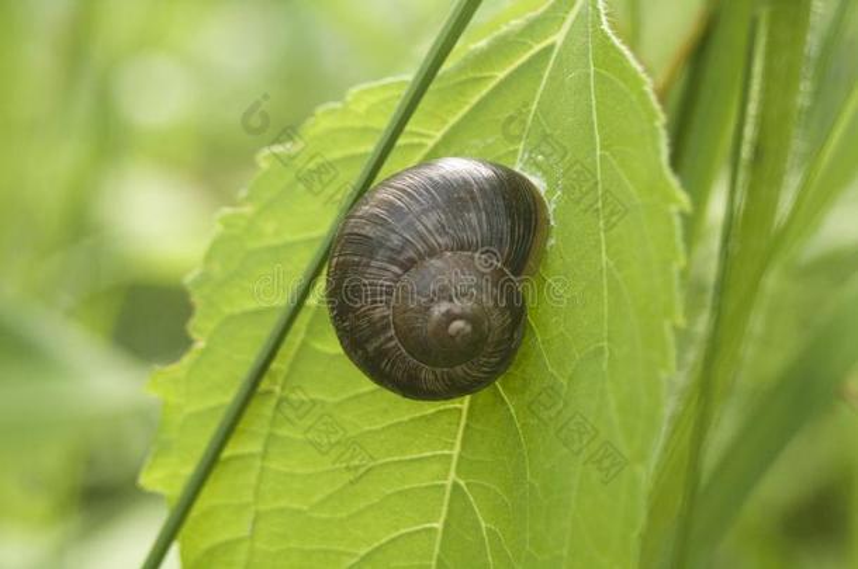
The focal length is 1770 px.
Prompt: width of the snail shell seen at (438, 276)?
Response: Approximately 0.020 metres.

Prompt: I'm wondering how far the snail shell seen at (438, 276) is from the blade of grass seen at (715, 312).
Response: Around 0.028 metres.

